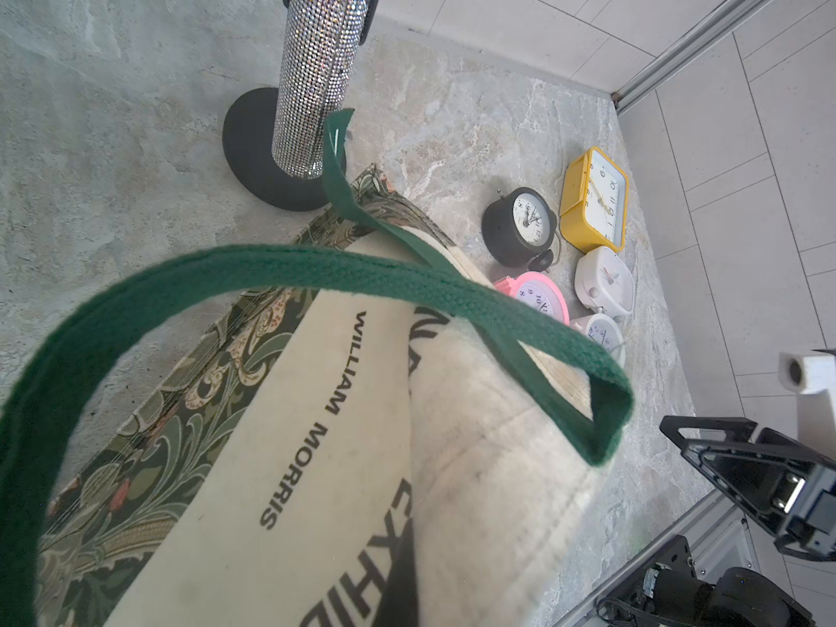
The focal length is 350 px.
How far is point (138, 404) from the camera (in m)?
0.256
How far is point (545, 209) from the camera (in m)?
0.472
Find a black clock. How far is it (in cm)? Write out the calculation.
Location: (519, 218)
Endpoints: (482, 221), (555, 233)
Apparent span = √((555 - 482)² + (233 - 221)²) = 74 px
True span ≈ 10.2 cm
Distance from the camera = focal length · true span / apparent span = 350 · 10.2 / 74 = 48.2 cm
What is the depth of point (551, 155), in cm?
55.9
